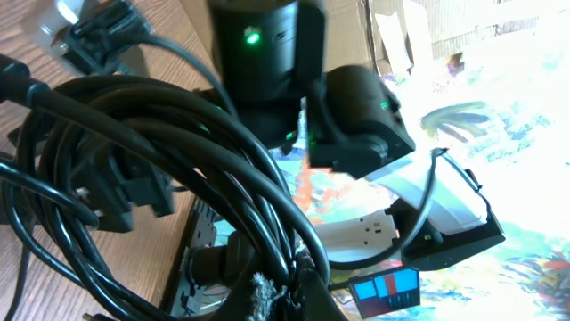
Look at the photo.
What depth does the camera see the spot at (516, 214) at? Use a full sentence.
The spot at (516, 214) is at a depth of 45.2 in.

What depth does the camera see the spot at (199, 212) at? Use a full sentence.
The spot at (199, 212) is at a depth of 22.0 in.

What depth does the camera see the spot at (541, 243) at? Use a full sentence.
The spot at (541, 243) is at a depth of 49.4 in.

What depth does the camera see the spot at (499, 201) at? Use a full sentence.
The spot at (499, 201) is at a depth of 43.6 in.

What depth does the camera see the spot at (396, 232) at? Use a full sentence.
The spot at (396, 232) is at a depth of 15.5 in.

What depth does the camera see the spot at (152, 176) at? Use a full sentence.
The spot at (152, 176) is at a depth of 6.9 in.

